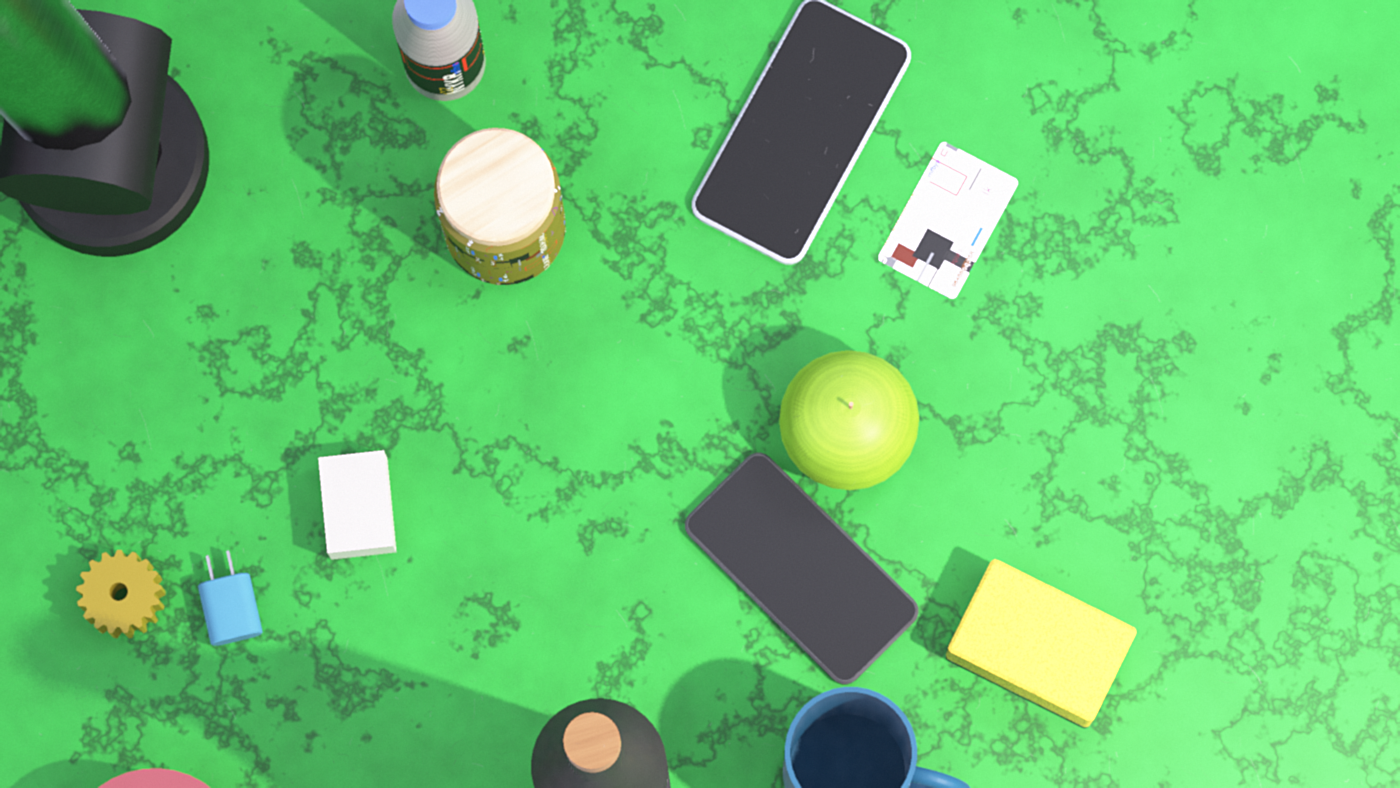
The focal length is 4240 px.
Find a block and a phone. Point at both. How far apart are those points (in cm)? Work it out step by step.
Block: at (357, 505), depth: about 256.1 cm
Phone: at (801, 568), depth: about 256.7 cm
Gap in the image plane: about 27.1 cm
Depth gap = 256.7 - 256.1 = 0.6 cm
Distance = sqrt(gap in the image plane^2 + depth gap^2) = sqrt(27.1^2 + 0.6^2) = 27.1 cm
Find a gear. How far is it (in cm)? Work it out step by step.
Pixel: (110, 583)
Opposite edges: (89, 562), (148, 621)
Apparent size = sqrt((148 - 89)^2 + (621 - 562)^2) = 83 px
True size: about 5.1 cm
Depth = focal length * true size / apparent size = 4240 * 5.1 / 83 = 260.5 cm
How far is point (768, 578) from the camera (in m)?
2.566
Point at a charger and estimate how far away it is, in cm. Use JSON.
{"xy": [229, 607], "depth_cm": 255.7}
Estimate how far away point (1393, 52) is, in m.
2.638
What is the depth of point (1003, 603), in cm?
252.9
